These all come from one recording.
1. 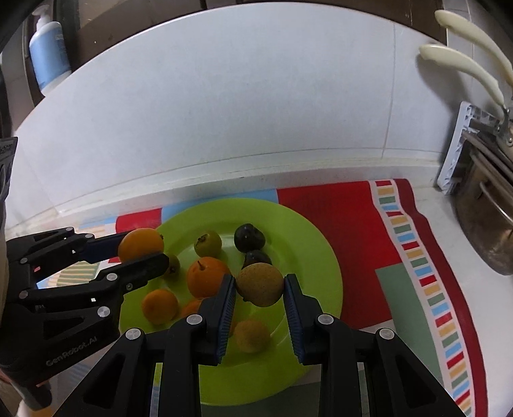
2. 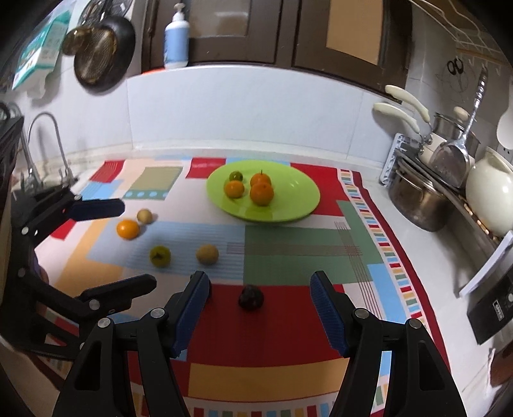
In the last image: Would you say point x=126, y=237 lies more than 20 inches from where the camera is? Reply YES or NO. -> NO.
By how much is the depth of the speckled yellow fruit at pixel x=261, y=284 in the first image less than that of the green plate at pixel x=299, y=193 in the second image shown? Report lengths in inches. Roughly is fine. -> 11 inches.
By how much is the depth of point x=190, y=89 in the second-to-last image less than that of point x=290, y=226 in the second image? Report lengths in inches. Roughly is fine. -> 5 inches.
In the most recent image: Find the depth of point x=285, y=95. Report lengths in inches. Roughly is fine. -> 15 inches.
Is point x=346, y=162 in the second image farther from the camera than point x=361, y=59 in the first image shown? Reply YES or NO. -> YES.
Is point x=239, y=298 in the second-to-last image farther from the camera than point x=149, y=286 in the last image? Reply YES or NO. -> YES.
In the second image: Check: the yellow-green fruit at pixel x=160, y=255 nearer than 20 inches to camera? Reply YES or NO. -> YES.
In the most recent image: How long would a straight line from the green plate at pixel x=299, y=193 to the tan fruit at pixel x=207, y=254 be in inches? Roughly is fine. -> 9 inches.
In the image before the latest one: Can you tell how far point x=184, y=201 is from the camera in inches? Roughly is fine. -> 10 inches.
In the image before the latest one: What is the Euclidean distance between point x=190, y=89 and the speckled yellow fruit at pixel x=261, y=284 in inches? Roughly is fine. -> 8 inches.
